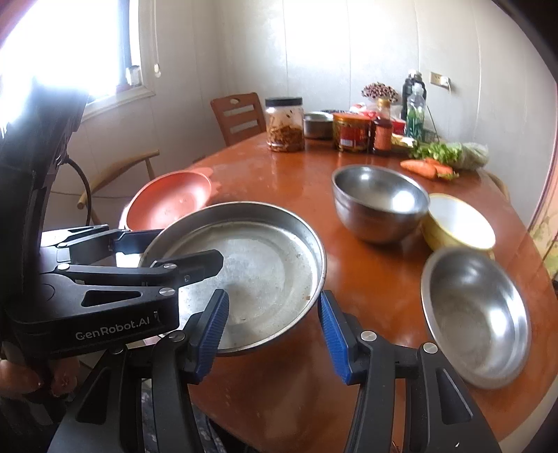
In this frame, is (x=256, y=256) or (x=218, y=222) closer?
(x=256, y=256)

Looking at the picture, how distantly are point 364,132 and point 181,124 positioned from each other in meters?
1.082

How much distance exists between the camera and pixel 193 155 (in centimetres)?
125.0

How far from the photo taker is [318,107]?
1.127 meters

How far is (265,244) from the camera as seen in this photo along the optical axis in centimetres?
18.1

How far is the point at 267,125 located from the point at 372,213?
1.363 feet

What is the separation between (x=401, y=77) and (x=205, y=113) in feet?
4.054

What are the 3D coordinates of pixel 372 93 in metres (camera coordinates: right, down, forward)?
(0.490, -0.729, 0.821)

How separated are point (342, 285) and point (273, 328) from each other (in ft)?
0.314

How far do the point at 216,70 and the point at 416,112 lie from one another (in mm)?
1305

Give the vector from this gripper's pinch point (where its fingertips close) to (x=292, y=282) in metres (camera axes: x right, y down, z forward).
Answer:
(0.011, -0.005, 0.022)

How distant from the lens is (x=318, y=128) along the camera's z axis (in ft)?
1.847

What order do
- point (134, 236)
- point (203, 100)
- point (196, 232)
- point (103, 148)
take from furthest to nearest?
1. point (203, 100)
2. point (103, 148)
3. point (196, 232)
4. point (134, 236)

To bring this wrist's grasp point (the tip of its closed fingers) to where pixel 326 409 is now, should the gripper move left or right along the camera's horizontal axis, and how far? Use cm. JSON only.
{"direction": "right", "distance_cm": 3.4}

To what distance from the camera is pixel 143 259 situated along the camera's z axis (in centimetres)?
14.2

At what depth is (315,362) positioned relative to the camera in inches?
5.49

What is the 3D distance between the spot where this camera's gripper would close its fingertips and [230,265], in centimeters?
5.6

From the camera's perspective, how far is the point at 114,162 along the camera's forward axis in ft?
2.546

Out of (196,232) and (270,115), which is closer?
(196,232)

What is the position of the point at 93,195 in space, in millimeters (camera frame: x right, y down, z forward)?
(-826, -195, 702)

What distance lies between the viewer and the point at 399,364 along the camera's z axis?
0.062 metres

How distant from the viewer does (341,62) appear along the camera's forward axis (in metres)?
0.876

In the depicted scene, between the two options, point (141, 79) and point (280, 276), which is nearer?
point (280, 276)

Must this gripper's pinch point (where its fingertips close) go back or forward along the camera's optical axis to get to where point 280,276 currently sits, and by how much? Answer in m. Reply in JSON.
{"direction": "forward", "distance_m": 0.028}

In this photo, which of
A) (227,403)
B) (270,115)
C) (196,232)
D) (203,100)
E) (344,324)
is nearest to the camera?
(344,324)

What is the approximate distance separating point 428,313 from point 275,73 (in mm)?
1477

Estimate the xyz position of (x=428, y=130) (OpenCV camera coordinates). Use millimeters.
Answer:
(571, -402, 576)
